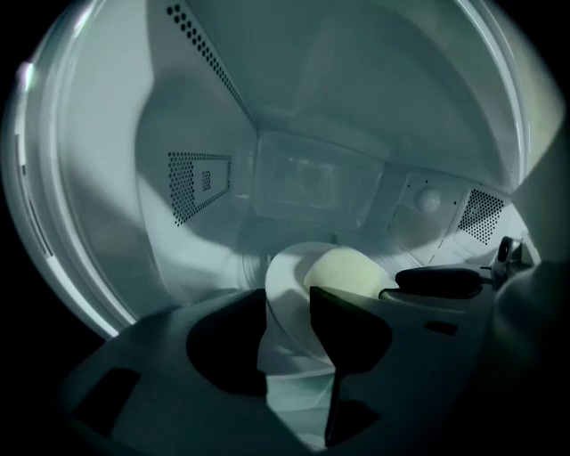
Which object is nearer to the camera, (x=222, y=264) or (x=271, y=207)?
(x=222, y=264)

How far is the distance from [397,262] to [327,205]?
0.180m

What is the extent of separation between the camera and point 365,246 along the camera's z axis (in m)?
0.248

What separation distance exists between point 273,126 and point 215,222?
6.99 inches

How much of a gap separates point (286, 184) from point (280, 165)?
40mm

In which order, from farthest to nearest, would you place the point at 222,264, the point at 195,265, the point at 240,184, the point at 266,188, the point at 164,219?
the point at 266,188 > the point at 240,184 > the point at 222,264 > the point at 195,265 > the point at 164,219

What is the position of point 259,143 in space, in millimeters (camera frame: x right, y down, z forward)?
(-49, -147, 219)

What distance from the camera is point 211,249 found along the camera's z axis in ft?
0.406

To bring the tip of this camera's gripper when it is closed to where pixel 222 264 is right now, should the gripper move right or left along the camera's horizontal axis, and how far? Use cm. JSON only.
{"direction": "left", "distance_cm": 7.6}

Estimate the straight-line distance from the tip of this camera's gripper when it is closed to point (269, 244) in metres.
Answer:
0.091

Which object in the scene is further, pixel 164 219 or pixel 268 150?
pixel 268 150

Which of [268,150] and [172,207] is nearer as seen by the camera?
[172,207]

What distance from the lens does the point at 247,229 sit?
0.213 metres

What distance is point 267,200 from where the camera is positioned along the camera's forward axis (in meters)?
0.273

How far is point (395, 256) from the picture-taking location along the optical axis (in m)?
0.198

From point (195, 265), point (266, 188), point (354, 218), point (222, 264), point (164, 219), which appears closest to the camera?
point (164, 219)

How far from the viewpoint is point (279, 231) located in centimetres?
23.3

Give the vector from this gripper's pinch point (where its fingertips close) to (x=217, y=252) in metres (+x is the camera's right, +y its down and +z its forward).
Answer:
(-0.081, -0.025, 0.021)

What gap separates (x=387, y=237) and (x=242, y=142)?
0.311 m

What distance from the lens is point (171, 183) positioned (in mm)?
71

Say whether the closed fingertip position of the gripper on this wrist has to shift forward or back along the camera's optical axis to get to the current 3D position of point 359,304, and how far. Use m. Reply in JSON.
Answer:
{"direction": "back", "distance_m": 0.052}

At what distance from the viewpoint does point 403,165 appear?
0.196 m

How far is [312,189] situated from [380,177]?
16.6 cm

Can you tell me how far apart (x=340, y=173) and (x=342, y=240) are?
13.8 cm

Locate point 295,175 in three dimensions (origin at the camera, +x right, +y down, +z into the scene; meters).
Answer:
(0.017, -0.099, 0.257)

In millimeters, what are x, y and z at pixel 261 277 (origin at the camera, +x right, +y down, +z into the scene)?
(-27, 55, 136)

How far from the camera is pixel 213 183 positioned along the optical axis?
0.140m
